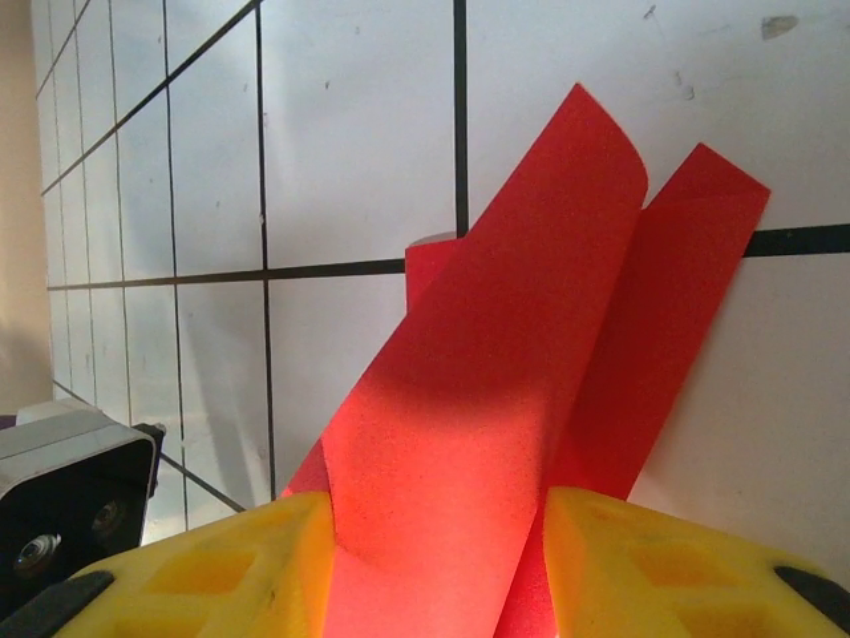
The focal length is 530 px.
how far to the layered red paper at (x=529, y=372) from gripper tips in each direction
0.02 m right / 0.03 m up / 0.01 m forward
Which way, up or down in its own camera frame, should the end effector shift to point directly at the red paper sheet at (x=438, y=439)?
up
